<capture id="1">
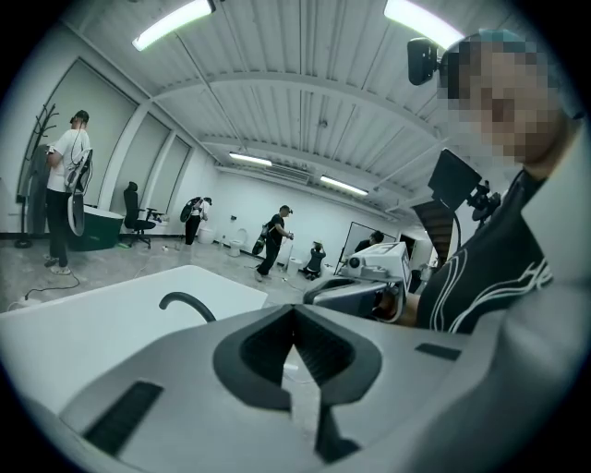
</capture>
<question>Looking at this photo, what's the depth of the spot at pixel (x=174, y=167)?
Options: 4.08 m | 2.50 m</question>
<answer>2.50 m</answer>
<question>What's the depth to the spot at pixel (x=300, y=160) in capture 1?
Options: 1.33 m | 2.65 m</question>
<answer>2.65 m</answer>
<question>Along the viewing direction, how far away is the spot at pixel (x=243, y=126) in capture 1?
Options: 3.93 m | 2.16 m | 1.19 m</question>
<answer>2.16 m</answer>
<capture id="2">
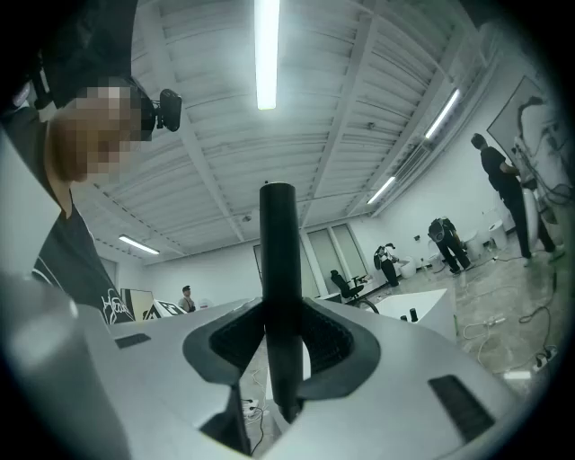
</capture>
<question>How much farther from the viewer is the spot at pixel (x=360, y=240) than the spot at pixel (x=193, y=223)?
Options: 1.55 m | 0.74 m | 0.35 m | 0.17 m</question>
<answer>1.55 m</answer>
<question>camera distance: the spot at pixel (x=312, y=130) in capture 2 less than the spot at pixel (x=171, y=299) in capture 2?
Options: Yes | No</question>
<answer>Yes</answer>
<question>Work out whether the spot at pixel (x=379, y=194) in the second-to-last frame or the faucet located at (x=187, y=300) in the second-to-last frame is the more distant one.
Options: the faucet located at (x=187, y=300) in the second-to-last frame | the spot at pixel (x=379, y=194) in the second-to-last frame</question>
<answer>the spot at pixel (x=379, y=194) in the second-to-last frame</answer>
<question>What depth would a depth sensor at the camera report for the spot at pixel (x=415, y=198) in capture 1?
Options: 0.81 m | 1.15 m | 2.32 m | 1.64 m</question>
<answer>2.32 m</answer>
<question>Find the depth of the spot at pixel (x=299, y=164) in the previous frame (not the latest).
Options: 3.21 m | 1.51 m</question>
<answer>3.21 m</answer>
